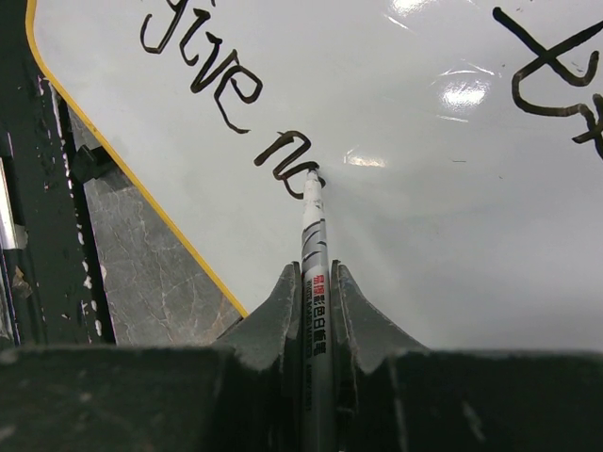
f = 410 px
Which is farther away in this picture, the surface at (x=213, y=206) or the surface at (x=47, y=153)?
the surface at (x=47, y=153)
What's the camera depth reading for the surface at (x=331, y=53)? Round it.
roughly 0.17 metres
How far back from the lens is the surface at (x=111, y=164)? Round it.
roughly 0.30 metres
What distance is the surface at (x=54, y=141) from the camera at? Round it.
roughly 0.31 metres
